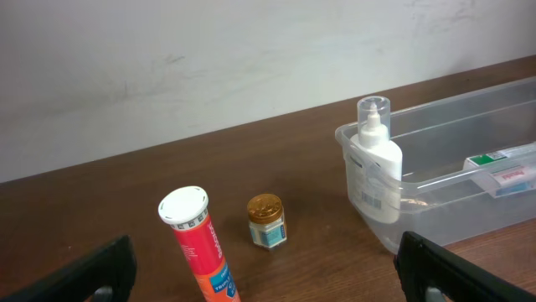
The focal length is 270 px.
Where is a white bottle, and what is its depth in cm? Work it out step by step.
Pixel: (378, 195)
Endpoints: (374, 96), (380, 221)
Apparent size = sqrt((380 - 374)**2 + (221 - 96)**2) = 125 px
Real size ~ 12.6 cm
Depth = focal length * real size / apparent size = 270 * 12.6 / 125 = 27.2 cm
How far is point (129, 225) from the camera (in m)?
0.385
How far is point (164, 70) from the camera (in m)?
0.543
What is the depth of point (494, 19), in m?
0.654
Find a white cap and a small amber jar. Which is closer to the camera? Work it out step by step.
White cap: pixel (185, 202), depth ~ 17.8 cm
Small amber jar: pixel (265, 205), depth ~ 29.4 cm
Compare the depths: 17.8 < 29.4
Closer to the camera: white cap
